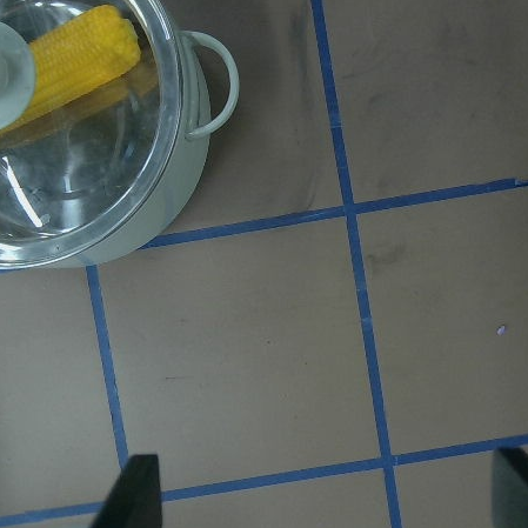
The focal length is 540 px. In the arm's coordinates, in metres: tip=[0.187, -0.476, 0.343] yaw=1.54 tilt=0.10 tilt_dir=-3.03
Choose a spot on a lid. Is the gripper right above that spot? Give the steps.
Lid: pixel (26, 195)
Where the gripper would land: (301, 325)
Offset right in the picture ~ -0.223 m
Offset up in the picture ~ 0.115 m
Picture right, in the arm's axes = (cos(yaw), sin(yaw)) = (cos(1.54), sin(1.54)) = (0.031, 1.000)
Picture up, in the arm's axes = (-sin(yaw), cos(yaw)) = (-1.000, 0.031)
Move = offset right * picture right + offset up * picture up = -0.223 * (0.031, 1.000) + 0.115 * (-1.000, 0.031) = (-0.122, -0.219) m
Target = tip + move = (0.187, -0.476) + (-0.122, -0.219) = (0.065, -0.695) m
Distance to move = sqrt((-0.122)**2 + (-0.219)**2) = 0.251 m
Lined up (within 0.02 m)? 0.251 >= 0.02, so no
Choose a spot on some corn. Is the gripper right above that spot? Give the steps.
Corn: pixel (92, 49)
Where the gripper would land: (301, 325)
Offset right in the picture ~ -0.153 m
Offset up in the picture ~ 0.216 m
Picture right, in the arm's axes = (cos(yaw), sin(yaw)) = (cos(1.54), sin(1.54)) = (0.031, 1.000)
Picture up, in the arm's axes = (-sin(yaw), cos(yaw)) = (-1.000, 0.031)
Move = offset right * picture right + offset up * picture up = -0.153 * (0.031, 1.000) + 0.216 * (-1.000, 0.031) = (-0.221, -0.146) m
Target = tip + move = (0.187, -0.476) + (-0.221, -0.146) = (-0.034, -0.622) m
Distance to move = sqrt((-0.221)**2 + (-0.146)**2) = 0.265 m
Lined up (within 0.02 m)? 0.265 >= 0.02, so no
